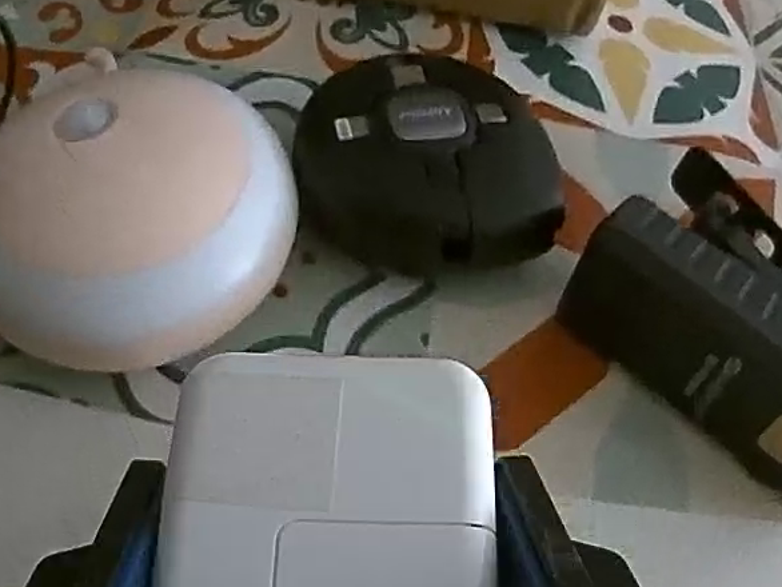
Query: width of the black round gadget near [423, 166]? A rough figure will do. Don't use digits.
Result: Fifty-four millimetres.
